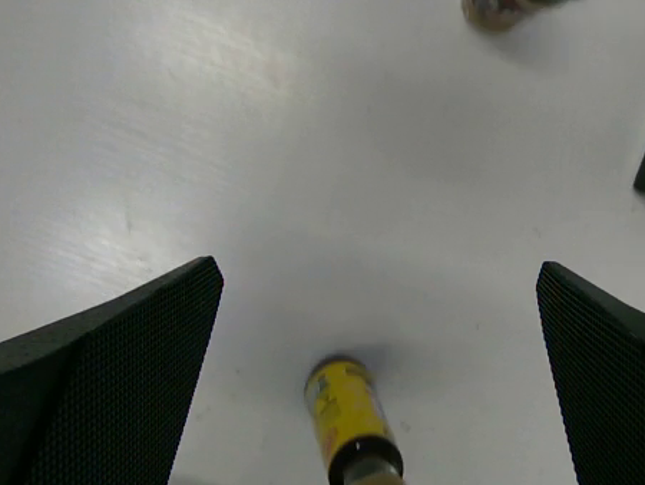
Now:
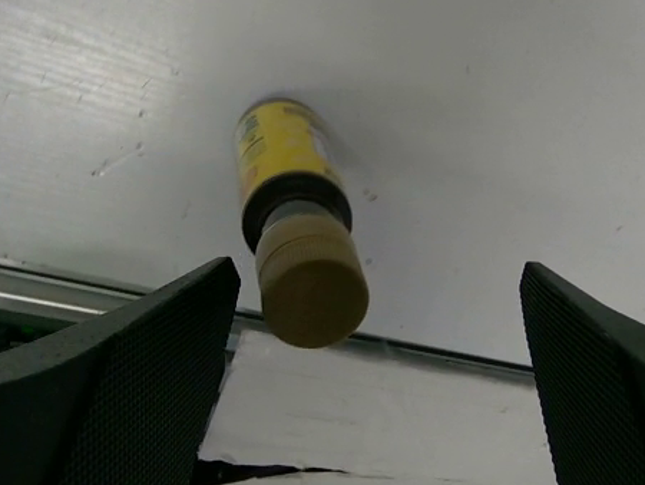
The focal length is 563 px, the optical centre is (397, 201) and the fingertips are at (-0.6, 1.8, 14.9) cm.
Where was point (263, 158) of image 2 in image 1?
[339, 420]
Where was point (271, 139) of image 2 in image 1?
[343, 402]
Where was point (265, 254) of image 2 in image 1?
out of view
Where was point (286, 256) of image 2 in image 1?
out of view
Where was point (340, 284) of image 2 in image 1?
out of view
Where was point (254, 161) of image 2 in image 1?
[332, 421]
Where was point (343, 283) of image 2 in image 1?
out of view
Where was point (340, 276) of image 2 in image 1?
out of view
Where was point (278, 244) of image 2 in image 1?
out of view
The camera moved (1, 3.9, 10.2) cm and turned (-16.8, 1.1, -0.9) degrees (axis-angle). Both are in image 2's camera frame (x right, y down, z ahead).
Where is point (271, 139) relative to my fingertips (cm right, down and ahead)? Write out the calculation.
Same point in image 1: (343, 402)
Lens distortion: small
Corrected for the turn = (343, 402) rotated by (16.8, -1.1, 0.9) degrees = (334, 228)
Parallax in y = 228 - 139 = 89 px
Pixels from centre = 228 - 201 = 27 px
Depth = (focal length * move down - pixels from centre * move ahead) / parallax = (563 * 3.9 - 27 * 10.2) / 89 = (2195.7 - 275.4) / 89 = 1920.3 / 89 = 21.6 cm
Right of the camera = (x - centre x) * depth / focal length = (271 - 397) * 21.6 / 563 = -4.8 cm
Down from the camera = (y - centre y) * depth / focal length = (139 - 201) * 21.6 / 563 = -2.4 cm
From the fingertips = (right, down, depth) - fingertips = (-4.8, -2.4, 21.6) - (-0.6, 1.8, 14.9) = (-4.2, -4.2, 6.7) cm
If I closed now, would that point be between the fingertips? no
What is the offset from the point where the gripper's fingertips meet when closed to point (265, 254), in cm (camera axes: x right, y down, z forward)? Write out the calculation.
Same point in image 1: out of view, so can't triangulate
Depth: about 14.7 cm
Right of the camera = (x - centre x) * depth / focal length = (265 - 397) * 14.7 / 563 = -3.4 cm
Down from the camera = (y - centre y) * depth / focal length = (254 - 201) * 14.7 / 563 = 1.4 cm
From the fingertips = (right, down, depth) - fingertips = (-3.4, 1.4, 14.7) - (-0.6, 1.8, 14.9) = (-2.8, -0.4, -0.2) cm
If I closed now, would that point be between the fingertips? maybe
